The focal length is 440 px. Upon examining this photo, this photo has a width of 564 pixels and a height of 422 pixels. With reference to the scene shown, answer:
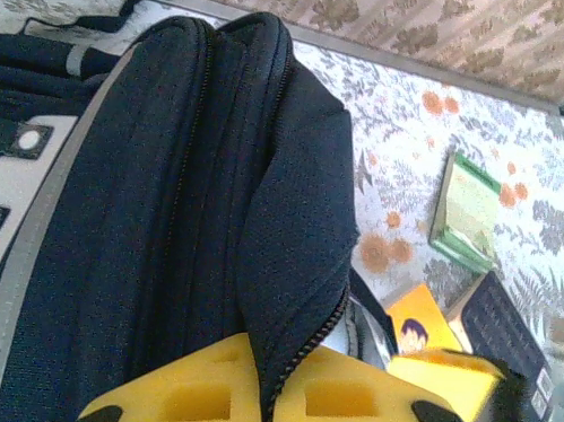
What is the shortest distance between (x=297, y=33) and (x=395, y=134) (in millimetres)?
188

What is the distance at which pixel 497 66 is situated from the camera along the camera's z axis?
2.368 ft

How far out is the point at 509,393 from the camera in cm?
26.7

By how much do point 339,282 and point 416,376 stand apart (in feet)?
0.836

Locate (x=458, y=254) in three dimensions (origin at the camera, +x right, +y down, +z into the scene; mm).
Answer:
(228, 56, 584)

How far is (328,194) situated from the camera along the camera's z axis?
0.080m

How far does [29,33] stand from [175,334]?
416 millimetres

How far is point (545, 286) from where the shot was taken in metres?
0.672

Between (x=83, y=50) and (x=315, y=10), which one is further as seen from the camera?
(x=315, y=10)

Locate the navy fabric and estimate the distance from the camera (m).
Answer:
[233,204], 0.097 m

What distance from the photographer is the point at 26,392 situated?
0.099 meters

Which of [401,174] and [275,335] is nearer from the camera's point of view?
[275,335]

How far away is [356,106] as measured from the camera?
57.9 centimetres

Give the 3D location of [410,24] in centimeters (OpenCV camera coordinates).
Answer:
(17.7, -25.8, 60.5)

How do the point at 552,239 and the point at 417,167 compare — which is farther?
the point at 552,239

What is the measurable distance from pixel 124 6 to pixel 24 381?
1.462 ft

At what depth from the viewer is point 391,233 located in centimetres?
55.3

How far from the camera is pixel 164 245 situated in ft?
0.347
